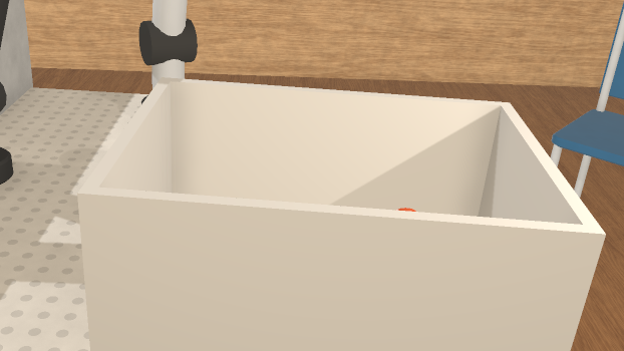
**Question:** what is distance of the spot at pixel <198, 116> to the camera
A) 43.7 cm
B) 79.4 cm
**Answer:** B) 79.4 cm

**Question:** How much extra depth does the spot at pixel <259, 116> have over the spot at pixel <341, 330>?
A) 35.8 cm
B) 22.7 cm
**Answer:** B) 22.7 cm

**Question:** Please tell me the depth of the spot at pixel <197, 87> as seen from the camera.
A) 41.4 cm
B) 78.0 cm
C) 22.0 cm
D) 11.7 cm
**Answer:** B) 78.0 cm

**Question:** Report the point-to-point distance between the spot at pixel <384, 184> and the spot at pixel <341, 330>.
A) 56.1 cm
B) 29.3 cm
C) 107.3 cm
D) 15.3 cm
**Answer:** B) 29.3 cm

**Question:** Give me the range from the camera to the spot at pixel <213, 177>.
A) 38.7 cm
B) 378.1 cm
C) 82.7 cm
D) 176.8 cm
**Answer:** C) 82.7 cm

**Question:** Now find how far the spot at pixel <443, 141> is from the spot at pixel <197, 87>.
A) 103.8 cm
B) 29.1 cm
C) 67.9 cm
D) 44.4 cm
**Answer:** B) 29.1 cm

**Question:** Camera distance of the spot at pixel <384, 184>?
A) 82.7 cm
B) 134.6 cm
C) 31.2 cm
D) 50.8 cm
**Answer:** A) 82.7 cm

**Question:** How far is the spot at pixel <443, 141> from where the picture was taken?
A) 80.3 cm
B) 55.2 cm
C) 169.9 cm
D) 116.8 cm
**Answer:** A) 80.3 cm

